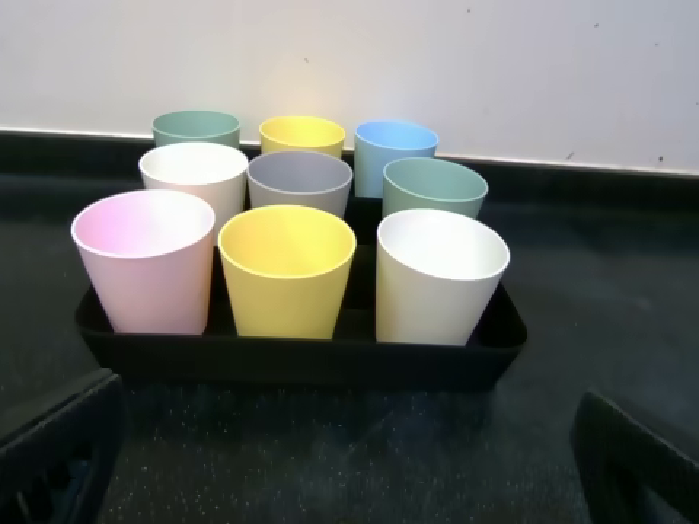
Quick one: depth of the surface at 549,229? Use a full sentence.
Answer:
The distance between the lens and the surface at 549,229 is 542 mm.
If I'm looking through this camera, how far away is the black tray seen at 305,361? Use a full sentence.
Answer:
The black tray seen at 305,361 lies at roughly 280 mm from the camera.
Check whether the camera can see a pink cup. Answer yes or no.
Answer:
Yes.
